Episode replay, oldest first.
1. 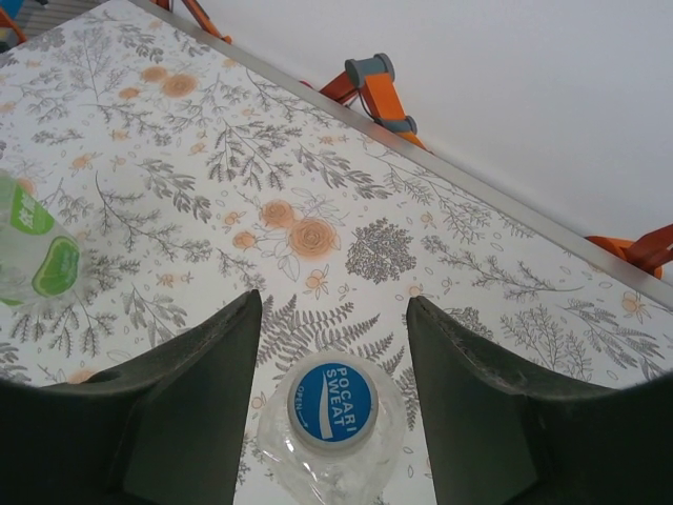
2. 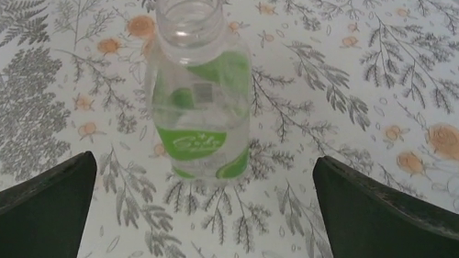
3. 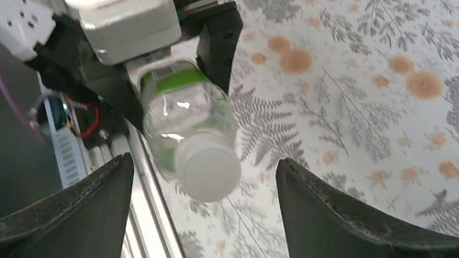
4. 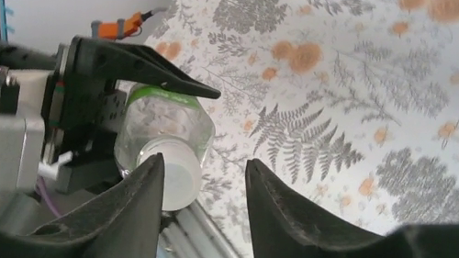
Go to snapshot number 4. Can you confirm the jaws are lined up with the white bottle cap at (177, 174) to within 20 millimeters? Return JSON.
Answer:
{"result": false}
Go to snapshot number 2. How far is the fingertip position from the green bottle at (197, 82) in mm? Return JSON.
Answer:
{"result_mm": 46}
